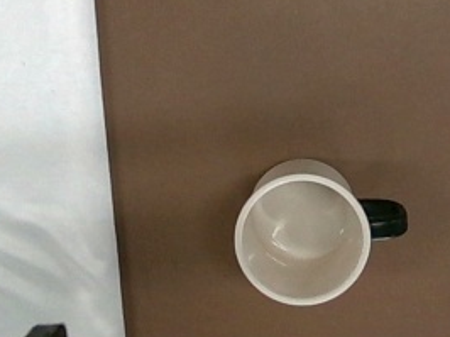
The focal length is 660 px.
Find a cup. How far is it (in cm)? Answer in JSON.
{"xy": [305, 232], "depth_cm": 54.3}
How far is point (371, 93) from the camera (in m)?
0.54
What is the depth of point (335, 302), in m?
0.55
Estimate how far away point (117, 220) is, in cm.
54.7
